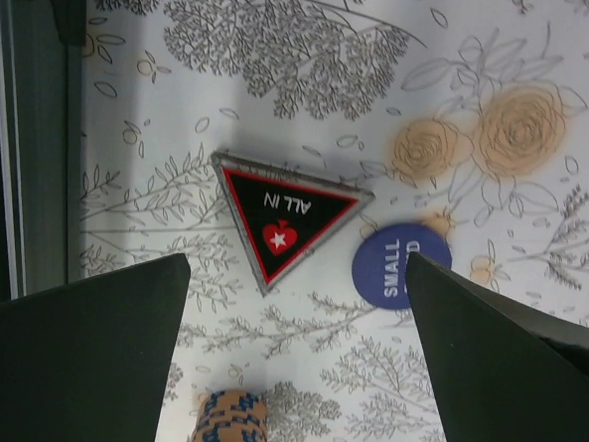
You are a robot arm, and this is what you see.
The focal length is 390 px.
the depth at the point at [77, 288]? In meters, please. Somewhere near 0.086 meters.
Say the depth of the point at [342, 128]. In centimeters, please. 16.0 centimeters, roughly.
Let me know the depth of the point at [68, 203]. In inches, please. 5.9 inches.
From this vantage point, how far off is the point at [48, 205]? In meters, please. It's roughly 0.135 meters from the lens.
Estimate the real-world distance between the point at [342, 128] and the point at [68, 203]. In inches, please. roughly 4.4 inches
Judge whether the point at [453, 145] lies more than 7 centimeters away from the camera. yes
